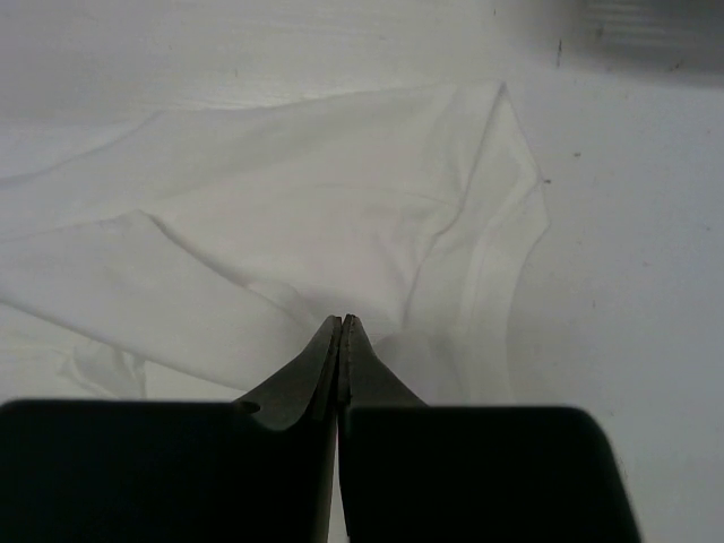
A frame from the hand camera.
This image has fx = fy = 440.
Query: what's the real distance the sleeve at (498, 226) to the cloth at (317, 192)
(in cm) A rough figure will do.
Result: About 10 cm
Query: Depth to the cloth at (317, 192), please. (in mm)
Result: About 243 mm
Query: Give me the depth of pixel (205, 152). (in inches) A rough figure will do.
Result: About 10 in
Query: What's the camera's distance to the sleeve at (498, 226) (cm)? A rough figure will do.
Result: About 25 cm
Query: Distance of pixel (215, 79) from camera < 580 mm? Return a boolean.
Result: True
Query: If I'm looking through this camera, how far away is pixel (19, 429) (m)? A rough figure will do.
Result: About 0.03 m
